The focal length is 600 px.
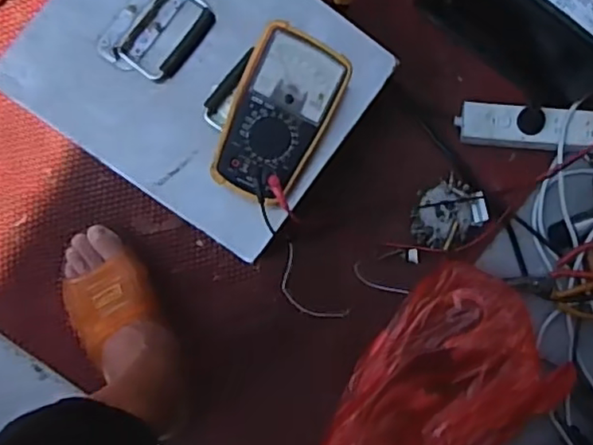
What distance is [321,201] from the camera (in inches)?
31.47

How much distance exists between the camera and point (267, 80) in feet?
1.880

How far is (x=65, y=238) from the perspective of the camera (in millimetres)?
787

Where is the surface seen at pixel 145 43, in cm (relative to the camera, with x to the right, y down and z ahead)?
(-14.7, -17.8, 62.8)

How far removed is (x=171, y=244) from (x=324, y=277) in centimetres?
19.6

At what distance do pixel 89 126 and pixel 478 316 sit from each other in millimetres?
495

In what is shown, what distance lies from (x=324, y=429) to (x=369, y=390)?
8.3 centimetres

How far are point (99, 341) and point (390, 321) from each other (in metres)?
0.348

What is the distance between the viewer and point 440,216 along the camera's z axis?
0.760 meters

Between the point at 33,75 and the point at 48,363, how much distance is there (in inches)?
13.97

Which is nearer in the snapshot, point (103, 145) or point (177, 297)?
point (103, 145)

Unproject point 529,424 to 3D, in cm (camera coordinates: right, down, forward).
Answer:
(31.9, 27.8, 77.9)

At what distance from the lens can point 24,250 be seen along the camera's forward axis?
0.790 meters

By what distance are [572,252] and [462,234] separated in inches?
6.14

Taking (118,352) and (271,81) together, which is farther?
(118,352)

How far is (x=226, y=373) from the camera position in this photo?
781 millimetres

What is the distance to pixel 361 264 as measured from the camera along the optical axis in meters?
0.786

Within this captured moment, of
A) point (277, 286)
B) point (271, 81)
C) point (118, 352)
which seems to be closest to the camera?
point (271, 81)

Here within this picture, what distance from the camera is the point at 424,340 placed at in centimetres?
73.6

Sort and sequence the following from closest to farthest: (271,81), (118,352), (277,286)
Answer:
1. (271,81)
2. (118,352)
3. (277,286)

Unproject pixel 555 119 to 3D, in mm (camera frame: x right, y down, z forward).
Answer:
(340, -136, 743)

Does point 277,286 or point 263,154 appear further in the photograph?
point 277,286

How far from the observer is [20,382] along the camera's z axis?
784 mm
